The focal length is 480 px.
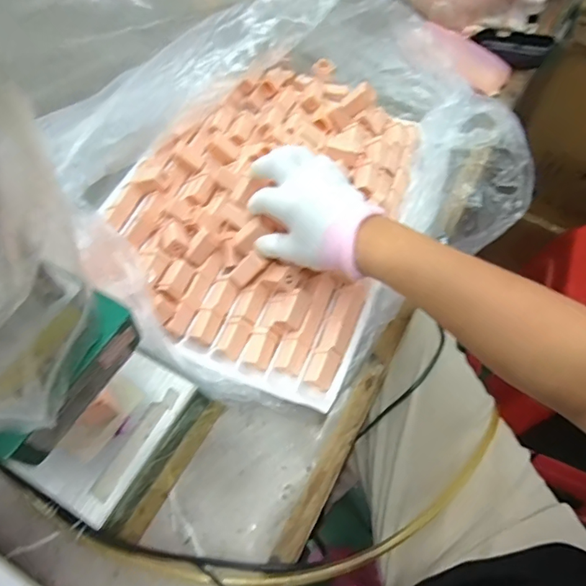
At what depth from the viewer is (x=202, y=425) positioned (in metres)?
0.426

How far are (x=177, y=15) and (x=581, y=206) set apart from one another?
0.777 metres

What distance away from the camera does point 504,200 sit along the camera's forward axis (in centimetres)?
53.1

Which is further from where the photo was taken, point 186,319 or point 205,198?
point 205,198

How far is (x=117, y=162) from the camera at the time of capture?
1.759ft

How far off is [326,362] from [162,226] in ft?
0.722

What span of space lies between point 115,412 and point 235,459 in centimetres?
10.8

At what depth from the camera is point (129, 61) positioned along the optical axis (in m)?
0.664

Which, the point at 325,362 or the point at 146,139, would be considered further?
the point at 146,139

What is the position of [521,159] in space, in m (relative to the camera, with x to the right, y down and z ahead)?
(0.256, -0.150, 0.535)

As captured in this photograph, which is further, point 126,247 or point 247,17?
point 247,17

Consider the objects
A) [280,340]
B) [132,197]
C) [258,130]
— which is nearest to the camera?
[280,340]

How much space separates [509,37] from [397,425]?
533 millimetres

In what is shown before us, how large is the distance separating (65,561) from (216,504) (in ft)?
0.401

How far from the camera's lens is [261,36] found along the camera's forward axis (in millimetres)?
551

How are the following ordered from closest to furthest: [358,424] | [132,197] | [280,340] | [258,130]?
[358,424] → [280,340] → [132,197] → [258,130]

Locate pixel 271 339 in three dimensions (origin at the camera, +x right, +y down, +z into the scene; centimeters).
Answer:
(-2.0, 4.4, 44.6)

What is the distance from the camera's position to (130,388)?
0.395 m

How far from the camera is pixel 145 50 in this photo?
65.6 cm

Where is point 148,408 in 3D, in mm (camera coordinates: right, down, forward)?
(-117, 93, 387)

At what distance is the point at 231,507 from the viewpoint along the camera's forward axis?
38.8cm

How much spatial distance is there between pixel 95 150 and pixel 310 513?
42.4 cm

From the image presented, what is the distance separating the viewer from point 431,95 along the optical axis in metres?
0.593
